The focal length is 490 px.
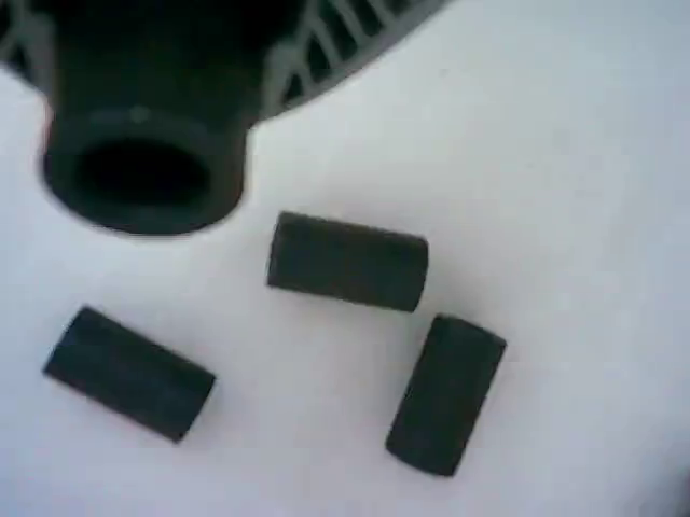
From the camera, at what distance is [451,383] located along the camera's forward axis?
226 millimetres

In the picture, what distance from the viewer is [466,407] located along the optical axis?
22.5 cm

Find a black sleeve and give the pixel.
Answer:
(347,262)

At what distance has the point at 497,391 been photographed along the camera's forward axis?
0.258 metres

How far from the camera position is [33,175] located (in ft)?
0.919

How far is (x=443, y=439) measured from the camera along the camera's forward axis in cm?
22.2

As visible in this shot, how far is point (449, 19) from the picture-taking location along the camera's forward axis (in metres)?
0.300

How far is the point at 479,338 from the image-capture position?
9.01 inches
